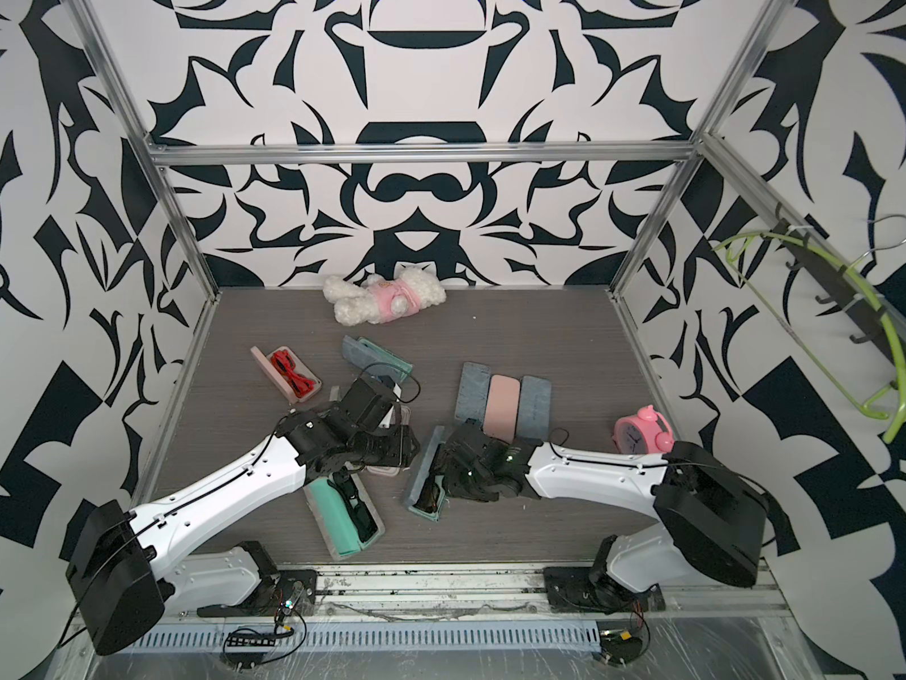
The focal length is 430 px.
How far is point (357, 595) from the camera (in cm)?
76.2
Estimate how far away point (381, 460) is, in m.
0.675
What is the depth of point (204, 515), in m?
0.444
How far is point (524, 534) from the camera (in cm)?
82.2
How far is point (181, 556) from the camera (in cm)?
41.9
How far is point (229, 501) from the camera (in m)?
0.460
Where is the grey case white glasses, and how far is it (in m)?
(475, 377), 1.005 m
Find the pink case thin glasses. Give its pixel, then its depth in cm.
(500, 419), 94.2 cm
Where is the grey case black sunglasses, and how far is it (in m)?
(427, 497), 0.839 m
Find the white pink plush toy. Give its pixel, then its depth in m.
(378, 298), 1.079 m
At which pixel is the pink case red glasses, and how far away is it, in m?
(282, 364), 1.029 m
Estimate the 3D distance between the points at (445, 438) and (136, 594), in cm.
47.3
